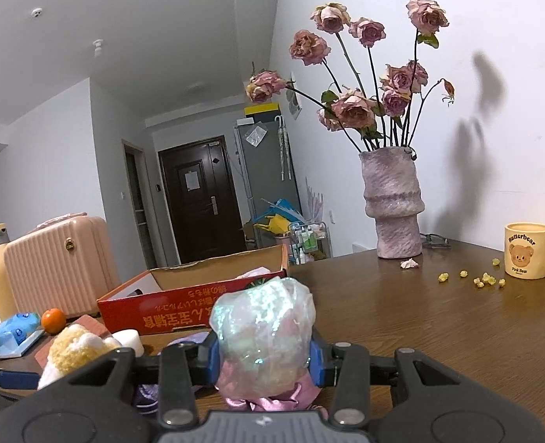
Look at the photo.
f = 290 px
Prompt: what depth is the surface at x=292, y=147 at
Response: approx. 2.97 meters

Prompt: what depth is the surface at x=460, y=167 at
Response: approx. 0.61 meters

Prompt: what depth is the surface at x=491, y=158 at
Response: approx. 0.49 meters

